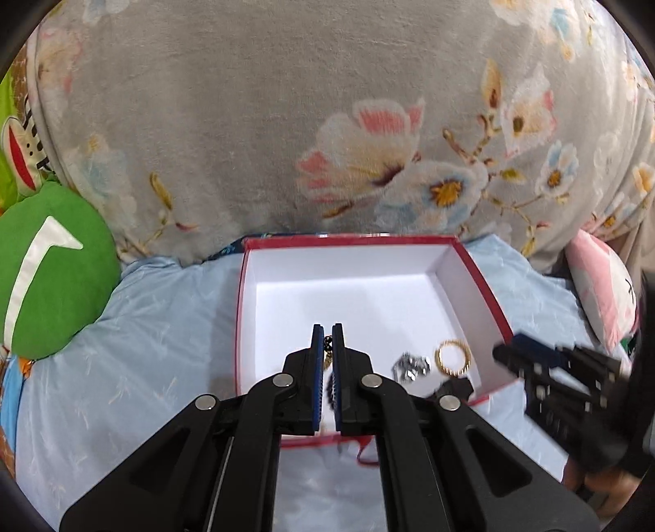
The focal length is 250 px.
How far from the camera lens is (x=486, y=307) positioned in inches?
12.03

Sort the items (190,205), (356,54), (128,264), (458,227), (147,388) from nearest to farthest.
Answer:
(356,54)
(147,388)
(190,205)
(128,264)
(458,227)

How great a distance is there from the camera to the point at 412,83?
0.808 ft

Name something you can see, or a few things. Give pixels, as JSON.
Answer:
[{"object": "thin gold chain", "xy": [328, 360]}]

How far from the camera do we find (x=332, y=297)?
0.381 metres

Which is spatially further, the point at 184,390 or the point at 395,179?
the point at 395,179

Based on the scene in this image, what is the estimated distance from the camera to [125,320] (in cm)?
30.9

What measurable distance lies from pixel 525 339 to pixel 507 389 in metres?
0.219

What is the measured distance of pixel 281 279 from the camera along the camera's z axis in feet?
1.267

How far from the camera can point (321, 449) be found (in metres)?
0.230

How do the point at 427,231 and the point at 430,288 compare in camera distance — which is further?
the point at 427,231

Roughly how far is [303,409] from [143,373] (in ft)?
1.092

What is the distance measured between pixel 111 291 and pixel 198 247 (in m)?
0.210

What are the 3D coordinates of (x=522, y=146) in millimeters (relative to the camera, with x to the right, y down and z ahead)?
(359, -220, 322)

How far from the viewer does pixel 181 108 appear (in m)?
0.234

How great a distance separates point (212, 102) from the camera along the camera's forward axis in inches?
9.47

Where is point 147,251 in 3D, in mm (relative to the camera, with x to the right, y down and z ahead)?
(-353, -28, 402)

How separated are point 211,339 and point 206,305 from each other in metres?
0.059
